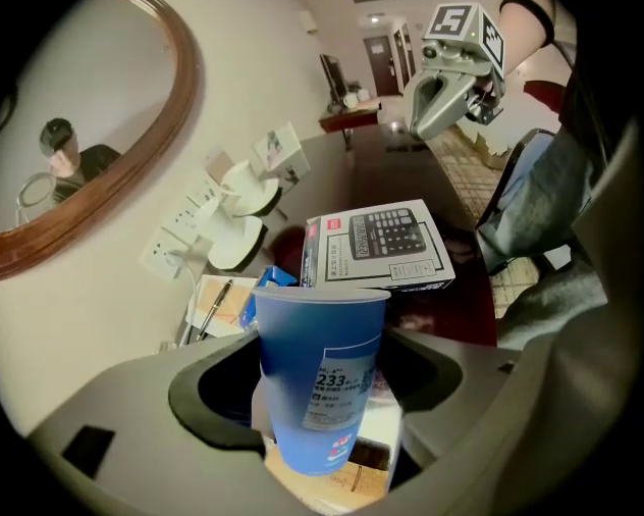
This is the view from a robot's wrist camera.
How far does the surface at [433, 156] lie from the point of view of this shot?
0.282m
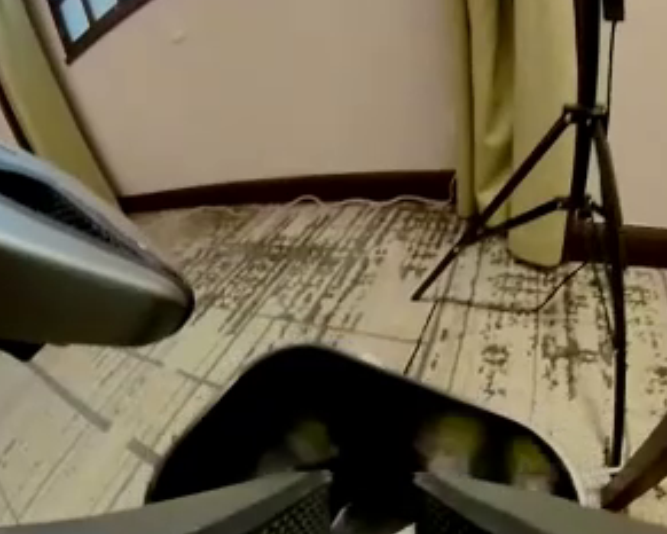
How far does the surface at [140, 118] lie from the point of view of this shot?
1.469m
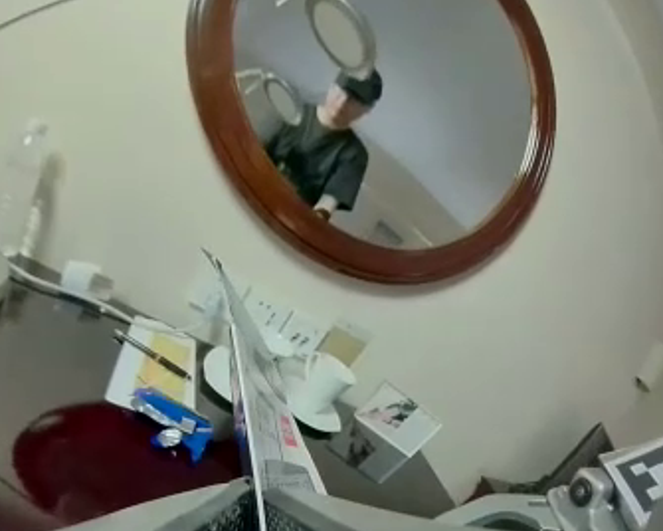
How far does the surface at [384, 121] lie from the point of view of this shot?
0.537m
